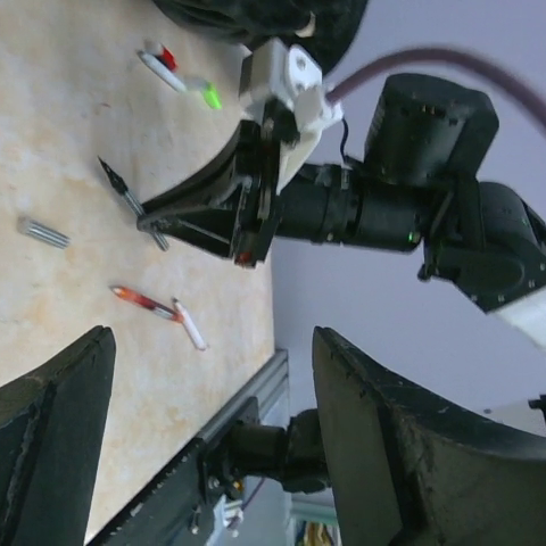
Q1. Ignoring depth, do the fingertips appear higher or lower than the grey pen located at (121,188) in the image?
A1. Lower

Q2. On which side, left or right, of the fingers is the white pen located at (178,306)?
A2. Left

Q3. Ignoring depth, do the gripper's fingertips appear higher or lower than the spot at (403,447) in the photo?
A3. Higher

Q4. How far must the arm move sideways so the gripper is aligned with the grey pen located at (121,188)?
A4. 72 mm left

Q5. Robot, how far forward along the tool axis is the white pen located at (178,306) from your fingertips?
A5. Approx. 207 mm

